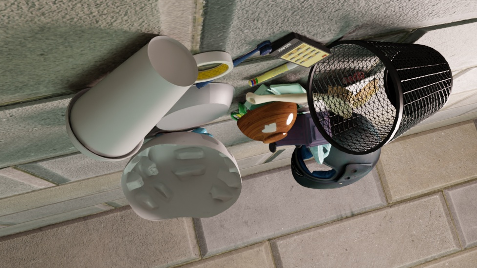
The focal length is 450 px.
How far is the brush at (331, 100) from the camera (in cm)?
96.2
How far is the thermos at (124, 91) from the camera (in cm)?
67.7
